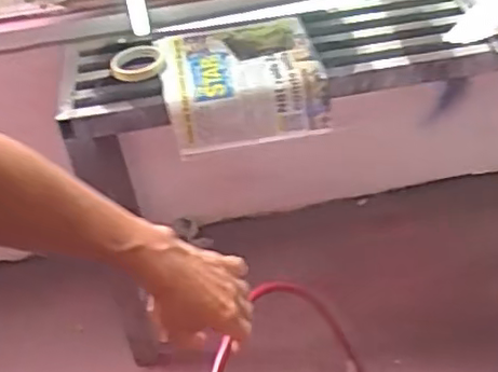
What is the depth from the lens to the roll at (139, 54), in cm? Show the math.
Edge pixels: (109, 69), (164, 58)
Real size across the line of sight: about 10.3 cm
Apparent size = sqrt((164 - 109)^2 + (69 - 58)^2) = 56 px
Focal length: about 680 px
Depth = focal length * real size / apparent size = 680 * 10.3 / 56 = 125.1 cm
